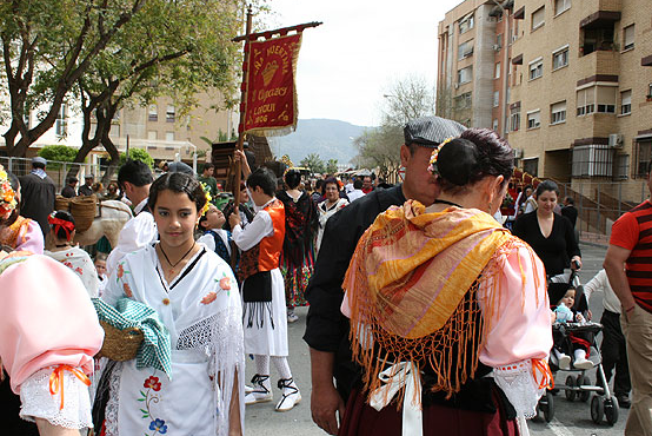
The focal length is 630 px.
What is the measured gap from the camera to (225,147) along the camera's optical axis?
17476mm

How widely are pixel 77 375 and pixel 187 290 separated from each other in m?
1.39

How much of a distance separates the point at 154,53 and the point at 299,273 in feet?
37.0

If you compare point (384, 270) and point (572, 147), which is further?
point (572, 147)

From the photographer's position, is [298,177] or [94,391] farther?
[298,177]

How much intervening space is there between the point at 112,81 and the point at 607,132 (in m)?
22.0

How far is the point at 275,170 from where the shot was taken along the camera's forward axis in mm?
15131

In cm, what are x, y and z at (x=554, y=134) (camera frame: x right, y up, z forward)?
(1187, 430, 3274)

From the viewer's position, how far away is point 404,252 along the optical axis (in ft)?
7.14

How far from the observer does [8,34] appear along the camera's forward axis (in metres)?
15.0

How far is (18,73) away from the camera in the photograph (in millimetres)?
16008

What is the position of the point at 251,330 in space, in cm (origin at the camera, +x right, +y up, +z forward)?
(-68, -103, 574)

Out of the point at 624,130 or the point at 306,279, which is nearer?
the point at 306,279

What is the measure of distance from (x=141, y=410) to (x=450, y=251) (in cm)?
177

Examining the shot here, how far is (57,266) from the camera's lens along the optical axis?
184 centimetres

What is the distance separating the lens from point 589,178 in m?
29.2

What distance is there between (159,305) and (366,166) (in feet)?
250

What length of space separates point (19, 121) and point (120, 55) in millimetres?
3056

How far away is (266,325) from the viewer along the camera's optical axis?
18.8 feet

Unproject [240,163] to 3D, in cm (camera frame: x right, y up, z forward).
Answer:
(-82, 53, 605)

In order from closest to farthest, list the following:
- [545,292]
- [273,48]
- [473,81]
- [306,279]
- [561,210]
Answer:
[545,292], [273,48], [306,279], [561,210], [473,81]

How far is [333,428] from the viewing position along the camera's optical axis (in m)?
2.68

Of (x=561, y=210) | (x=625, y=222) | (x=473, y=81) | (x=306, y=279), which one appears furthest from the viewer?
(x=473, y=81)
